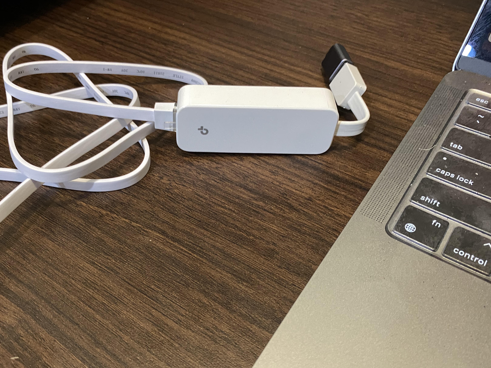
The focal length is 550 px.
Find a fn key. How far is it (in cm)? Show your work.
Location: (421, 227)
Endpoints: (400, 218), (444, 236)
Size in pixels = sqrt((444 - 400)^2 + (236 - 218)^2) = 48 px
Actual size: about 1.6 cm
Depth = focal length * actual size / size in pixels = 550 * 1.6 / 48 = 18.3 cm
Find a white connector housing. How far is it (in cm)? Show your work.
Location: (255, 118)
Endpoints: (176, 118), (337, 120)
Size in pixels = sqrt((337 - 176)^2 + (120 - 118)^2) = 161 px
Actual size: about 6.0 cm
Depth = focal length * actual size / size in pixels = 550 * 6.0 / 161 = 20.5 cm
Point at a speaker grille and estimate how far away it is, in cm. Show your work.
Location: (409, 154)
Endpoints: (370, 218), (452, 88)
Size in pixels = sqrt((452 - 370)^2 + (218 - 88)^2) = 154 px
Actual size: about 5.9 cm
Depth = focal length * actual size / size in pixels = 550 * 5.9 / 154 = 21.1 cm
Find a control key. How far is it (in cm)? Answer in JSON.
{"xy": [473, 250], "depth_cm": 18.1}
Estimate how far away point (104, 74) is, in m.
0.248
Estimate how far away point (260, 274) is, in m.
0.183
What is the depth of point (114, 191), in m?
0.205
